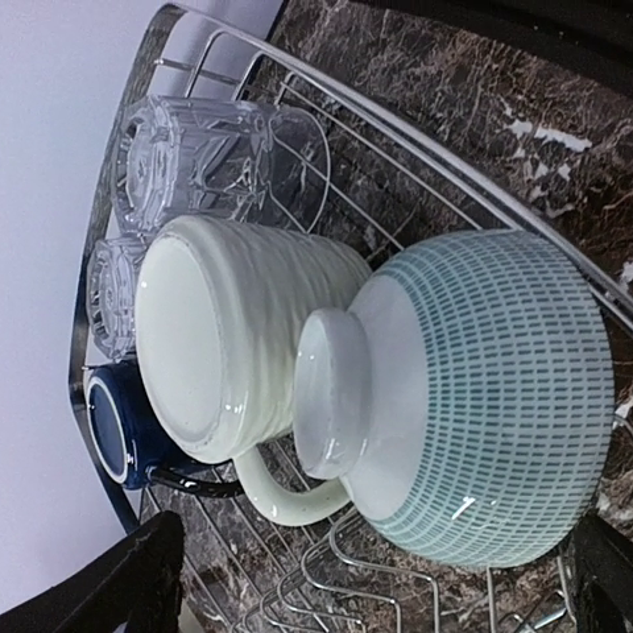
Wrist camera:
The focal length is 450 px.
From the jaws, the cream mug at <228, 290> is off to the left as seen in the photo.
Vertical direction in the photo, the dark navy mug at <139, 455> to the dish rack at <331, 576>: down.
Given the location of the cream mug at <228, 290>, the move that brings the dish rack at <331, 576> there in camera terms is 0.015m to the left, 0.200m up and 0.152m back.
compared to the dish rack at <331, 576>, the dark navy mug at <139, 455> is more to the left in this shot.
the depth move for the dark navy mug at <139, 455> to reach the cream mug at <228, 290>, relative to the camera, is closer
